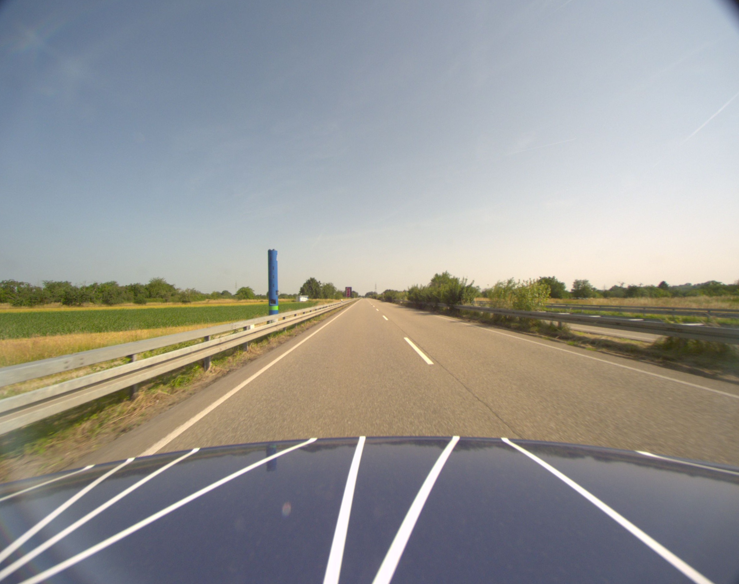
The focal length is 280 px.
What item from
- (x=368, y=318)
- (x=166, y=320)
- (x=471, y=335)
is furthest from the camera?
(x=166, y=320)

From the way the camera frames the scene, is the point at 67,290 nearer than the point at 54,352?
No

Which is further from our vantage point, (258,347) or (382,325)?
(382,325)

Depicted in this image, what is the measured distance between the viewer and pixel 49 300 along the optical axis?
74395mm

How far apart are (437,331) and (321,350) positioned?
219 inches

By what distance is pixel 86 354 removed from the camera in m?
11.8

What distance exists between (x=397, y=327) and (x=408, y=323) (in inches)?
85.9

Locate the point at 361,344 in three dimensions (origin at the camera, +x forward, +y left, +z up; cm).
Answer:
(950, 27, -183)

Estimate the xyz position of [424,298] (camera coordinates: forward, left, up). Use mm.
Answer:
(29461, -5855, -700)

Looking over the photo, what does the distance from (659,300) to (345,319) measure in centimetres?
4113

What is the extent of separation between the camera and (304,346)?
31.0 feet

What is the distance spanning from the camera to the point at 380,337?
35.8 ft

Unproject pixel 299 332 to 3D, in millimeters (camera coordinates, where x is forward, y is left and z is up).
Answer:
(13680, 3466, -2024)

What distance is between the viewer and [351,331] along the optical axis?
12.9 meters

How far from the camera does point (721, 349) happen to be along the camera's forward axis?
5.51 metres

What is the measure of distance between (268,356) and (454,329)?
8.21 meters

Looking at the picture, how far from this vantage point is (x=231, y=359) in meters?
7.51

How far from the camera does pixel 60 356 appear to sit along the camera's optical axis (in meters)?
10.6

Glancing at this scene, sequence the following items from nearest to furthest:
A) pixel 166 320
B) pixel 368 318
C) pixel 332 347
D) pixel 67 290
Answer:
pixel 332 347
pixel 368 318
pixel 166 320
pixel 67 290

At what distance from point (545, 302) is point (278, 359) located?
10762mm

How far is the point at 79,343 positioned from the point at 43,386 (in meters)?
12.8

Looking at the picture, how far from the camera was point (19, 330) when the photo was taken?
23.7 m

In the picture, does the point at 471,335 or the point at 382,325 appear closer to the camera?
the point at 471,335
